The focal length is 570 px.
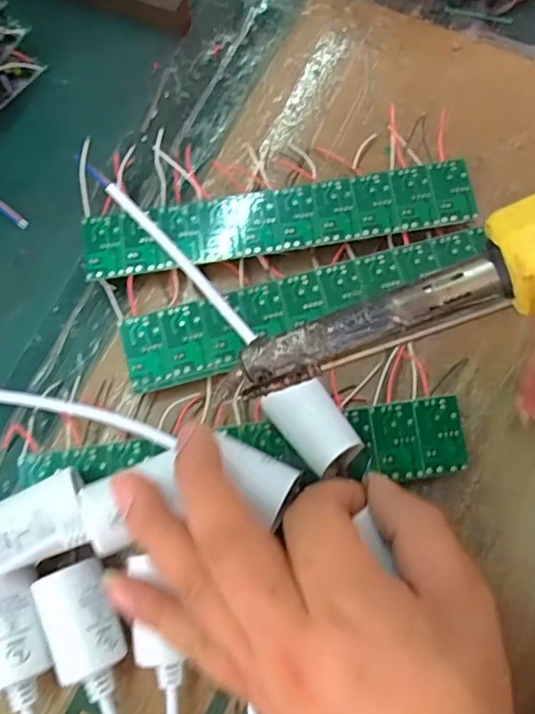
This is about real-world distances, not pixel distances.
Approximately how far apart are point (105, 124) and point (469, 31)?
0.754 ft

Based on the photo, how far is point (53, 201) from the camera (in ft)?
1.050

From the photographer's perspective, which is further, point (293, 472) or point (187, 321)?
point (187, 321)

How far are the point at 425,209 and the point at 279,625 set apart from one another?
21.0cm

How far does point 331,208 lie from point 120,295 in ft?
0.395

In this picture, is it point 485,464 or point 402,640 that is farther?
point 485,464

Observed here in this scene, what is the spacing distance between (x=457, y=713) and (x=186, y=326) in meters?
0.190

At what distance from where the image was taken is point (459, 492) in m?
0.271

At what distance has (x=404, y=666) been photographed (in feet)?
0.560

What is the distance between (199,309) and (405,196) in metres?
0.123

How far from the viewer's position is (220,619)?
0.194 metres

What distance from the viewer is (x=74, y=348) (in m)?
0.300

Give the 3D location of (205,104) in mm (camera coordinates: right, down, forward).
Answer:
(-37, -151, 334)

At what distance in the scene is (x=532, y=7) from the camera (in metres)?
0.347

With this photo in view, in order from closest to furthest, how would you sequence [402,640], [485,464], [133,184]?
[402,640] < [485,464] < [133,184]

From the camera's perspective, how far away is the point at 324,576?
0.183m

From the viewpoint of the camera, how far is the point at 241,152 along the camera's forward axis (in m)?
0.315

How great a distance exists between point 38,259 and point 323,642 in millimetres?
244

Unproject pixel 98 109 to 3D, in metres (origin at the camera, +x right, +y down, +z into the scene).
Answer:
(-0.101, -0.148, 0.338)

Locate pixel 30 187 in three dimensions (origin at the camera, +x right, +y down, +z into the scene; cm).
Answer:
(-13.5, -9.7, 32.2)

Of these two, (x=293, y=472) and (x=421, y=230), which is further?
(x=421, y=230)

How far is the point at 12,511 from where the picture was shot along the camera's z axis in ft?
0.775

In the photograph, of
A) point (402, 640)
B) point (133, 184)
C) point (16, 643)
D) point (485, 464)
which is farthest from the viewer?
point (133, 184)
